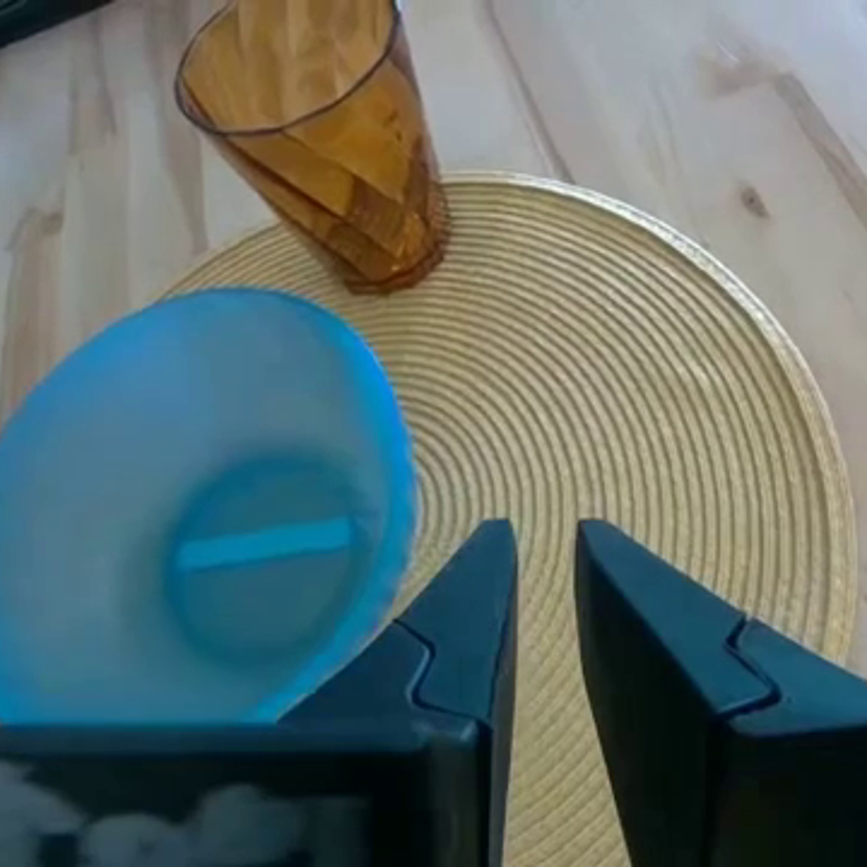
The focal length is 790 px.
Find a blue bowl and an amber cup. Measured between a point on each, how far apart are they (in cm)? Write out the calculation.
Blue bowl: at (186, 533), depth ≈ 33.2 cm
Amber cup: at (299, 87), depth ≈ 33.2 cm
Difference across the image ≈ 19.5 cm
Depth difference = 33.2 - 33.2 = 0.0 cm
Straight-line distance = √(difference across the image² + depth difference²) = √(19.5² + 0.0²) = 19.5 cm
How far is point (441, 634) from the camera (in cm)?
7.2
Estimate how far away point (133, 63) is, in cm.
51.3
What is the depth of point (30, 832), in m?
0.034
